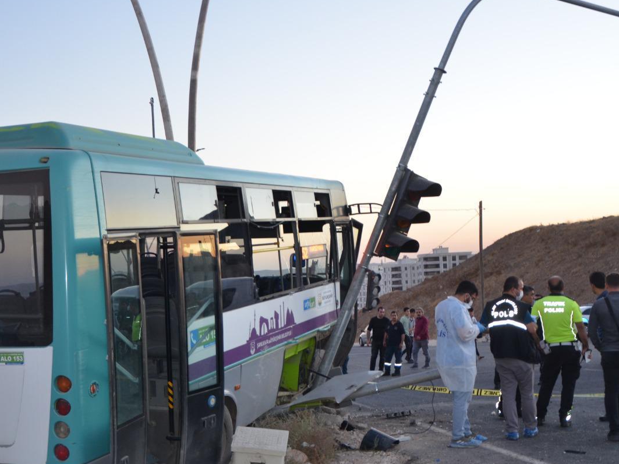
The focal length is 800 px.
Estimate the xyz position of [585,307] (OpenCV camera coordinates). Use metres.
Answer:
(8.00, 2.20, 23.54)

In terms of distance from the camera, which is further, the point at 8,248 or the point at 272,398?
the point at 272,398

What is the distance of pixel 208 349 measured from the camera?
25.3 feet

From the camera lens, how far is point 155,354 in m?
7.38

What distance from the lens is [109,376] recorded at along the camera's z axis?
606 centimetres

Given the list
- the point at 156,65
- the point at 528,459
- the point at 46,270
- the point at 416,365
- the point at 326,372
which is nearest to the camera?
the point at 46,270

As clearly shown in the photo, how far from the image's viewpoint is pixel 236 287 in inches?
350

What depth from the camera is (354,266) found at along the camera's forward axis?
15048 mm

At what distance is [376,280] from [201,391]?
8.19m

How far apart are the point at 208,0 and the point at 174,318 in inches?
348

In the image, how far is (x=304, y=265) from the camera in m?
11.8

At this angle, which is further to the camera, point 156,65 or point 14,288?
point 156,65

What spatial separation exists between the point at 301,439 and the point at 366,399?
617 cm

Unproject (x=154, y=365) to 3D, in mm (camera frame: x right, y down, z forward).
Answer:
(-1445, 1244, 7407)

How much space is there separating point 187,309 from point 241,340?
1.72 meters

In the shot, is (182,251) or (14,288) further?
(182,251)

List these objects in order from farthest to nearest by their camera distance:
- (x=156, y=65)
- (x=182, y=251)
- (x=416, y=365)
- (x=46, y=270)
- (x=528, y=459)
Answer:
(x=416, y=365) → (x=156, y=65) → (x=528, y=459) → (x=182, y=251) → (x=46, y=270)

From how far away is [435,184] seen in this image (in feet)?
35.4

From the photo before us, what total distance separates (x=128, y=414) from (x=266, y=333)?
3.60 m

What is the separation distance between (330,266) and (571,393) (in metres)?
4.47

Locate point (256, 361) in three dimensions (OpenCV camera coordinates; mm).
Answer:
(-626, 1522, 9399)

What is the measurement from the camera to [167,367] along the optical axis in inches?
283

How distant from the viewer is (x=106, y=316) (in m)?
6.06
